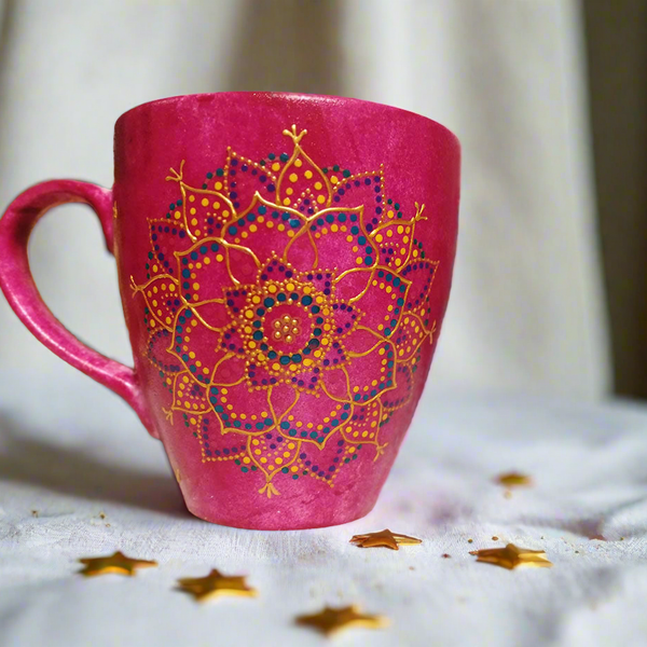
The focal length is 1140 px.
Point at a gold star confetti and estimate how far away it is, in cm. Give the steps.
Location: (342, 620)
Edges: (297, 620), (388, 620)
Size in the image = 388 − 297 = 91 px
Actual size ≈ 2.0 cm
Depth = focal length × actual size / size in the image = 1140 × 2.0 / 91 = 25.1 cm
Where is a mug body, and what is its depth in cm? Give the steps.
Location: (281, 293)
Edges: (281, 96), (281, 526)
Size in the image = 526 − 96 = 430 px
Actual size ≈ 10.8 cm
Depth = focal length × actual size / size in the image = 1140 × 10.8 / 430 = 28.6 cm
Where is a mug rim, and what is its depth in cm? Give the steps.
Location: (287, 97)
Edges: (122, 113), (458, 139)
Size in the image = √((458 − 122)² + (139 − 113)²) = 337 px
Actual size ≈ 8.4 cm
Depth = focal length × actual size / size in the image = 1140 × 8.4 / 337 = 28.4 cm
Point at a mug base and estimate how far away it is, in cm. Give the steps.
Location: (280, 519)
Edges: (194, 514), (373, 506)
Size in the image = √((373 − 194)² + (514 − 506)²) = 179 px
Actual size ≈ 4.8 cm
Depth = focal length × actual size / size in the image = 1140 × 4.8 / 179 = 30.6 cm
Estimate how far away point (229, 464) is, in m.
0.297
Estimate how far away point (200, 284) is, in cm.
28.2
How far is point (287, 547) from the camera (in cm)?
28.8
